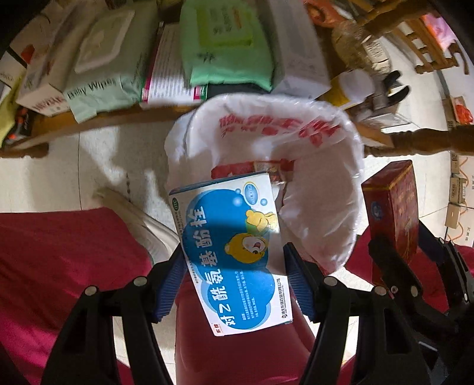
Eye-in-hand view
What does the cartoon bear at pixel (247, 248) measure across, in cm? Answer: 2.2 centimeters
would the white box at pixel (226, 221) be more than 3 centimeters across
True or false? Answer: true
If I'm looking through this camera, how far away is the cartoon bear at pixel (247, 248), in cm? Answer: 10.2 centimeters
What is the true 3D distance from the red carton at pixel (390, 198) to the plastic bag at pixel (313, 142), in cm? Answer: 21.4 centimeters
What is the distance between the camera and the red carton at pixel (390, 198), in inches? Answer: 3.0 inches
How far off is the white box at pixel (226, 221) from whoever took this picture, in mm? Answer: 101 millimeters
